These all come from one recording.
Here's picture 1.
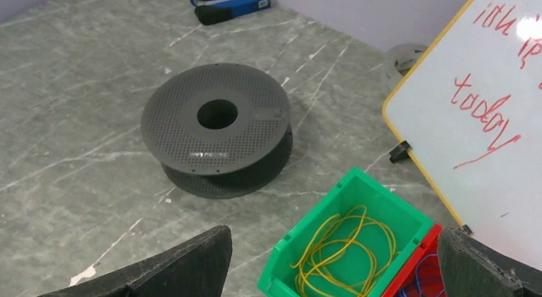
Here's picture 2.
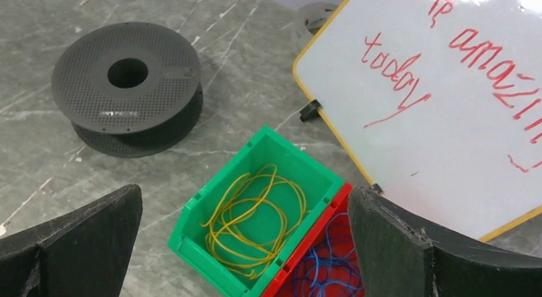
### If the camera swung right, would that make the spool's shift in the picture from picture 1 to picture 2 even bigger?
Yes

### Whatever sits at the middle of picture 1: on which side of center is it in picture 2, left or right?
Left

